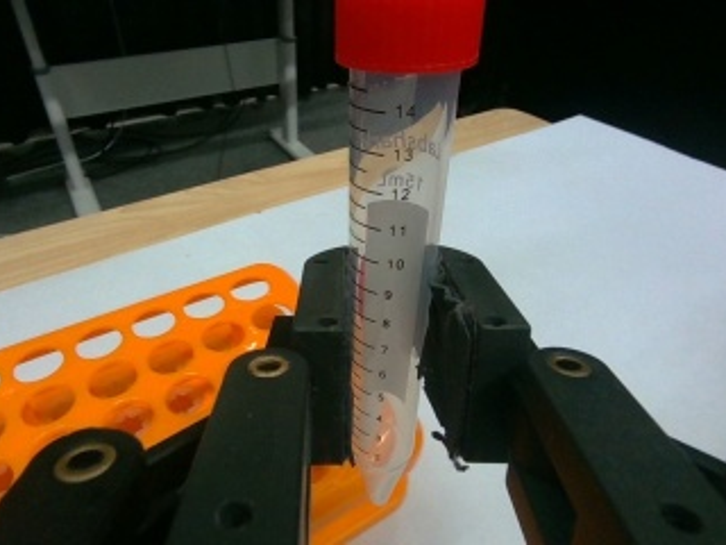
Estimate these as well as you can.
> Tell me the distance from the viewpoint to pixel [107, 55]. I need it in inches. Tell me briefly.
From where the picture was taken, pixel [107, 55] is about 63.2 inches away.
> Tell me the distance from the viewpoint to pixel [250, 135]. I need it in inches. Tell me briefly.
From where the picture was taken, pixel [250, 135] is about 76.8 inches away.
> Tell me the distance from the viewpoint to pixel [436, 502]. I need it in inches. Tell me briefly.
From where the picture was taken, pixel [436, 502] is about 8.0 inches away.
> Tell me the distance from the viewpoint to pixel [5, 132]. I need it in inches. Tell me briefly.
From where the picture was taken, pixel [5, 132] is about 66.3 inches away.
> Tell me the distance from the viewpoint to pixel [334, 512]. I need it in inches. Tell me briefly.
From where the picture was taken, pixel [334, 512] is about 6.2 inches away.
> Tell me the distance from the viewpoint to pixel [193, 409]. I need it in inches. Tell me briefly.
From where the picture was taken, pixel [193, 409] is about 6.9 inches away.
